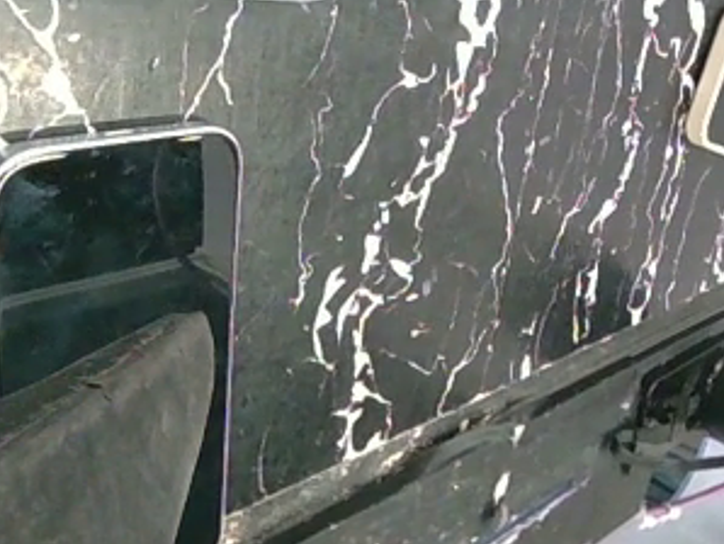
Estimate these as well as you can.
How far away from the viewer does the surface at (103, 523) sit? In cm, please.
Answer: 11.5 cm.
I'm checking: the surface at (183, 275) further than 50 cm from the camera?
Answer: No.
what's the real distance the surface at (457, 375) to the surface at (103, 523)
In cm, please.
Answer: 30.0 cm.
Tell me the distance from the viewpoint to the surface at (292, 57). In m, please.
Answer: 0.277 m.
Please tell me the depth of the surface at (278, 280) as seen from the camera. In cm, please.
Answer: 30.8 cm.
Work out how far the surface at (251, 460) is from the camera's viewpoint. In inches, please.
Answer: 13.1 in.
